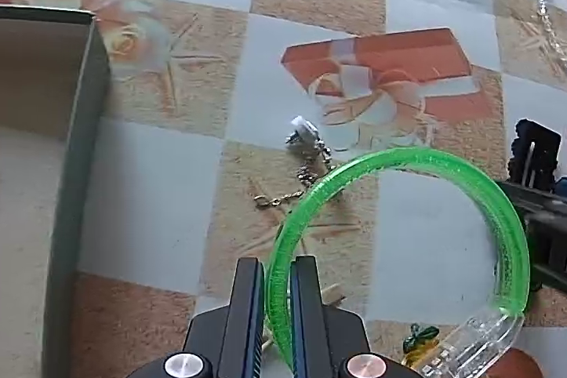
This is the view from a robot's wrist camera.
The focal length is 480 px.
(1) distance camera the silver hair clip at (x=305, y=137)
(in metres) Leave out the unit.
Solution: 0.197
